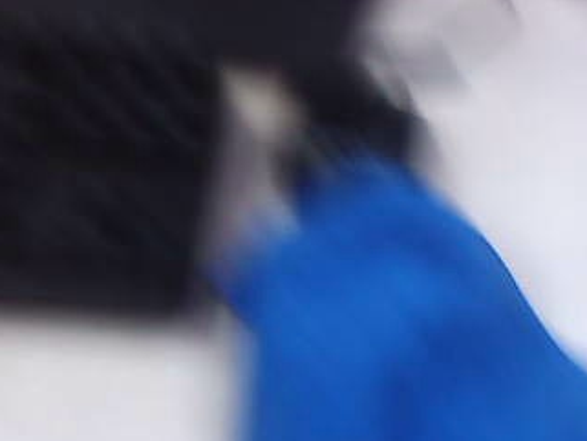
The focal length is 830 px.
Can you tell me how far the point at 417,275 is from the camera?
266 mm

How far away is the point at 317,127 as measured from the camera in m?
0.351

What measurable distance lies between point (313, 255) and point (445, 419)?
0.068 m

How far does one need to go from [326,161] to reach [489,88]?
14.1 cm

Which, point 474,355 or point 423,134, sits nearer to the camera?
point 474,355

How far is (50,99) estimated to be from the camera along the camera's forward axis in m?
0.347

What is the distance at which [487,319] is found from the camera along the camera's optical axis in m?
0.276

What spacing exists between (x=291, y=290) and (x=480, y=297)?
0.211 ft

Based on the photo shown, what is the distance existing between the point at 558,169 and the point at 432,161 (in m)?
0.061

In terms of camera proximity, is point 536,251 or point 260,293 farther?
point 536,251

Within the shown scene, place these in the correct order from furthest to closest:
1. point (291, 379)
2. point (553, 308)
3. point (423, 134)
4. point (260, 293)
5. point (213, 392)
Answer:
point (423, 134)
point (553, 308)
point (213, 392)
point (260, 293)
point (291, 379)

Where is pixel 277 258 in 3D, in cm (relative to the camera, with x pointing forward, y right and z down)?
(27.4, -0.5, 1.3)

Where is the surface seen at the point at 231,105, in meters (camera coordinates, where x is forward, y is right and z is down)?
(0.407, -0.030, -0.055)

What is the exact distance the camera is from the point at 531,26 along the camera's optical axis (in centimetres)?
48.2

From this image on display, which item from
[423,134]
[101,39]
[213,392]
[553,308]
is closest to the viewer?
[213,392]

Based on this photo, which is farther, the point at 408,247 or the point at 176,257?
the point at 176,257

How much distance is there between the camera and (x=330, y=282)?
26.3cm

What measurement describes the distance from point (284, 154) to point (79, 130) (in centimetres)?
8.1

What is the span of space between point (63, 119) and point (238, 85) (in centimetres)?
11.1

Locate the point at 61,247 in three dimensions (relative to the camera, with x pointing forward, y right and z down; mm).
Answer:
(299, -81, 10)

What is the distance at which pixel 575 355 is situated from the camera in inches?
11.86

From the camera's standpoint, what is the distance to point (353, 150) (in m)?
0.343

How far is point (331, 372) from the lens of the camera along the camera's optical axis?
0.800ft
